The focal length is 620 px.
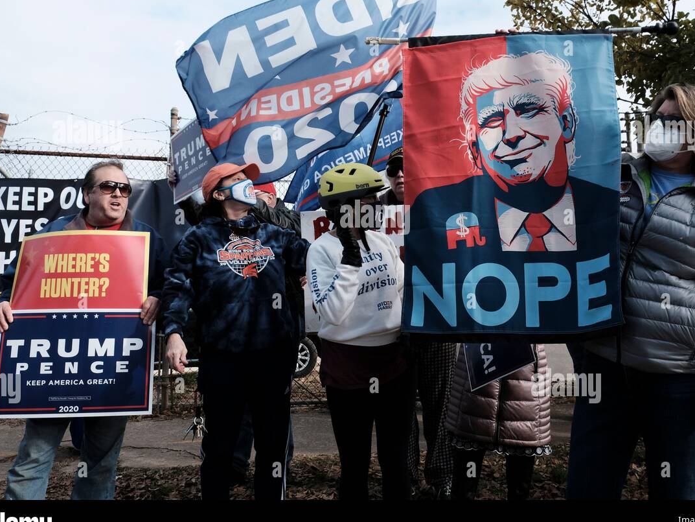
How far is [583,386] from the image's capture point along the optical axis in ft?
8.53

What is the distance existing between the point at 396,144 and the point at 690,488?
14.2 ft

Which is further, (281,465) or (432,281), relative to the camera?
(281,465)

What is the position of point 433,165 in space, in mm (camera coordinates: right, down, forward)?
(403, -445, 2849)

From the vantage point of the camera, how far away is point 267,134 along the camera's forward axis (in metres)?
4.64

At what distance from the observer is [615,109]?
266 centimetres

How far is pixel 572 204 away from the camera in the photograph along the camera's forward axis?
2614mm

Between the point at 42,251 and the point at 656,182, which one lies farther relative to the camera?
the point at 42,251

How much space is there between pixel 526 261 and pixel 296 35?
308 centimetres

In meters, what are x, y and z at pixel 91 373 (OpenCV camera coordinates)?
(-1.41, 0.62, 3.47)

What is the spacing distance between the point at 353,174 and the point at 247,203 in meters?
0.72

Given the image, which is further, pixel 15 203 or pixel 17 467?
pixel 15 203

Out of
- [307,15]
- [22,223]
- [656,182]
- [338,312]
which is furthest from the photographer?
[22,223]

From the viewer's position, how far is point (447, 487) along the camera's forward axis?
3.84 m

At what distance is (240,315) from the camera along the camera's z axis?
3.32 metres

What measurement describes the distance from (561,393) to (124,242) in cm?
450

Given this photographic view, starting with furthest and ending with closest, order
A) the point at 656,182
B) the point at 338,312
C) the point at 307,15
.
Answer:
the point at 307,15
the point at 338,312
the point at 656,182

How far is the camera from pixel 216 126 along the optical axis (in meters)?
4.69

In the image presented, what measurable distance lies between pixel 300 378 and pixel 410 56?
5859mm

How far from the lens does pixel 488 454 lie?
5133 millimetres

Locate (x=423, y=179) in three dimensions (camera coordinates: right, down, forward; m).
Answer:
(0.36, -0.38, 2.85)

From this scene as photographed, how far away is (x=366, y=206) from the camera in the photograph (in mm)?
3302

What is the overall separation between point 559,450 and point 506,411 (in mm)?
2017
